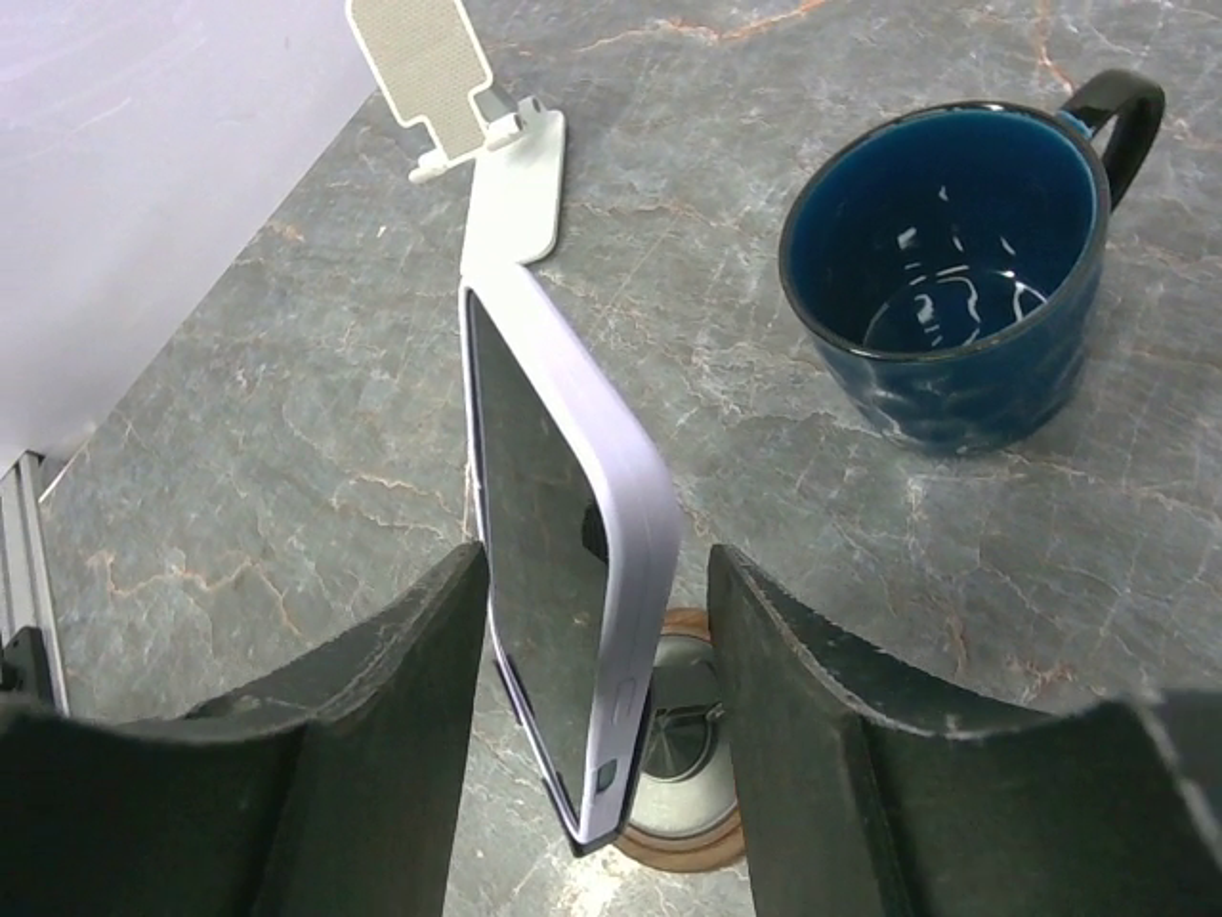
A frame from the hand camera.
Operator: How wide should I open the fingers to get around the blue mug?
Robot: 0.090 m
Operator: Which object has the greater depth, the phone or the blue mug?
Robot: the blue mug
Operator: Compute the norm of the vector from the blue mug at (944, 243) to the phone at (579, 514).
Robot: 0.210 m
